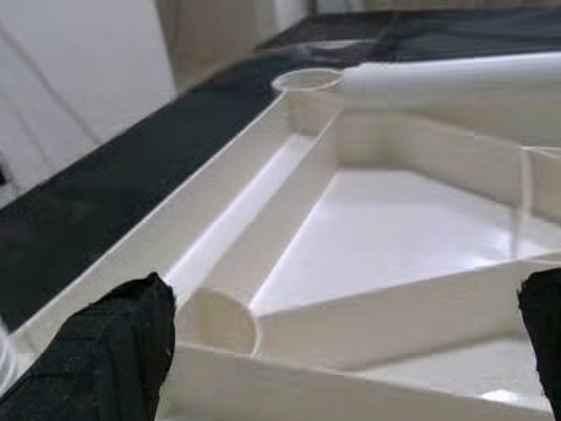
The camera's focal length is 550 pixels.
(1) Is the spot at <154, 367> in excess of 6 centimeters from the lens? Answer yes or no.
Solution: yes
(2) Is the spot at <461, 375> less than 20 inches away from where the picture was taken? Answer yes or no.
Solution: yes
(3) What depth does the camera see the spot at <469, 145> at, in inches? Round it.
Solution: 12 inches
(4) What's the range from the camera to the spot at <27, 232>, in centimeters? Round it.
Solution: 34 centimeters
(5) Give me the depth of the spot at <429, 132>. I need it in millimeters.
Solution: 316 millimeters
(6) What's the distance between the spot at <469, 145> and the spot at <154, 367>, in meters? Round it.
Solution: 0.25 meters
